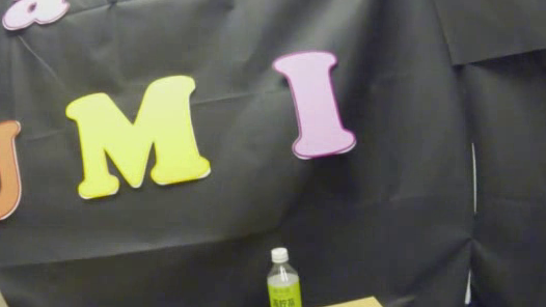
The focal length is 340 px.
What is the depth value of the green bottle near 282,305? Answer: The depth is 57.3 cm.
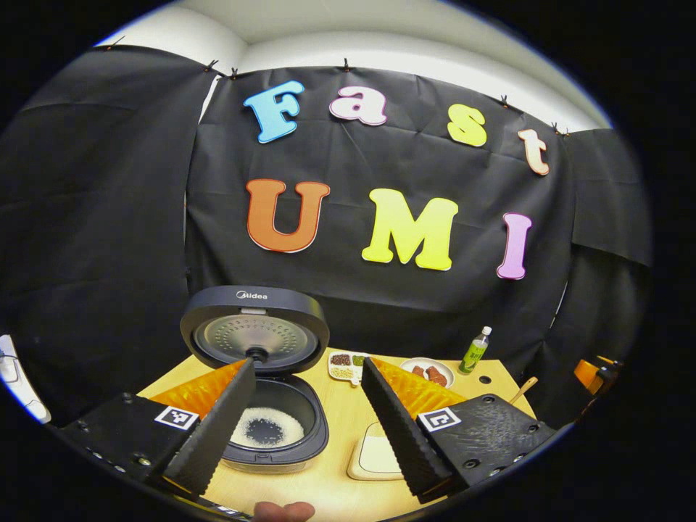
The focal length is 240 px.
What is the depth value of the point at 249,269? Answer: The depth is 76.0 cm.
